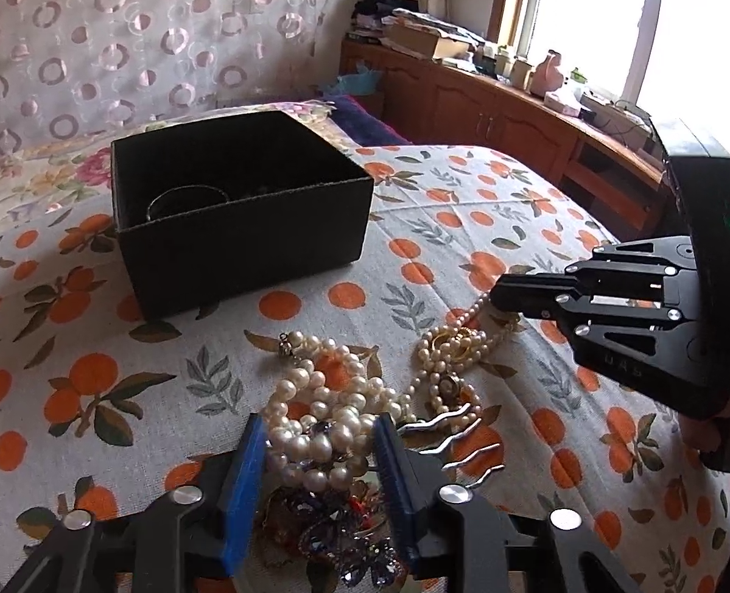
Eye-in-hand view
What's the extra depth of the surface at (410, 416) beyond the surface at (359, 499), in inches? 1.6
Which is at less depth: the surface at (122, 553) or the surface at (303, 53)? surface at (122, 553)
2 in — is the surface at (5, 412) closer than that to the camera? no
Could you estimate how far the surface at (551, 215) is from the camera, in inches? 13.2
